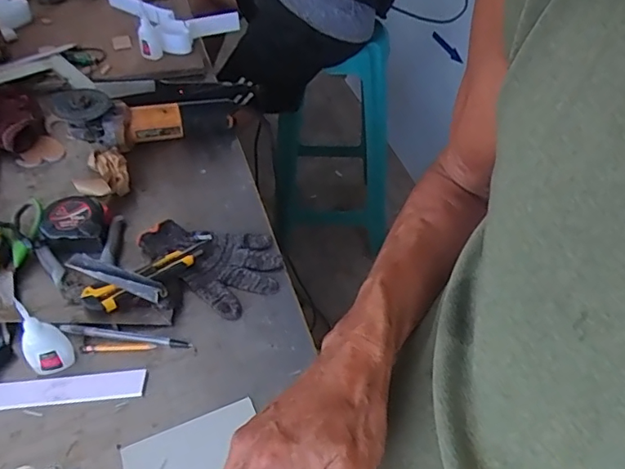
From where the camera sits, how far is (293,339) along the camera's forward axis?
618 mm

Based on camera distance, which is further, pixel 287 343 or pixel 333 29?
pixel 333 29

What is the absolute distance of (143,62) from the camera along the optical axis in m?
1.051

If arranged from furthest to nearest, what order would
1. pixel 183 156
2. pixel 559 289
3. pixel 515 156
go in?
1. pixel 183 156
2. pixel 515 156
3. pixel 559 289

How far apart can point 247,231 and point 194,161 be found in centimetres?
19.1

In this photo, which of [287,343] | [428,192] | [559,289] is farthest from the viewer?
[287,343]

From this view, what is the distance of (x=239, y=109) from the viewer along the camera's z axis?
91.4cm

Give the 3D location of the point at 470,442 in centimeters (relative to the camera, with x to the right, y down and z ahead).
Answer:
(8.5, 11.2, 27.3)

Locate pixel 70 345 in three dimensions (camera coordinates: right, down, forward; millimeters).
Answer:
(-272, 124, 584)

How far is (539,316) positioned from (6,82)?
3.292 ft

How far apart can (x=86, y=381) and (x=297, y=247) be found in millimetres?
1058

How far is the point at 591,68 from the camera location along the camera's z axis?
8.29 inches

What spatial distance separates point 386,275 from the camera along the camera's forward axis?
1.165ft

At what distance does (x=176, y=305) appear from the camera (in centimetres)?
64.0

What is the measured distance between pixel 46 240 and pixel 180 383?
11.01 inches

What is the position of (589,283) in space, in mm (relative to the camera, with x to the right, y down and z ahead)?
(115, 20, 209)

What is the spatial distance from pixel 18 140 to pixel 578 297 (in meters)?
0.880

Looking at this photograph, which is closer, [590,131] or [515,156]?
[590,131]

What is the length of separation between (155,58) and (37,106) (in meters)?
0.251

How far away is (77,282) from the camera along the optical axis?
66.6cm

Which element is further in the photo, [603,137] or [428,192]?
[428,192]

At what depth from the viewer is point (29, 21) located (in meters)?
1.122

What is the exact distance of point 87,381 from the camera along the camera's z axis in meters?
0.573
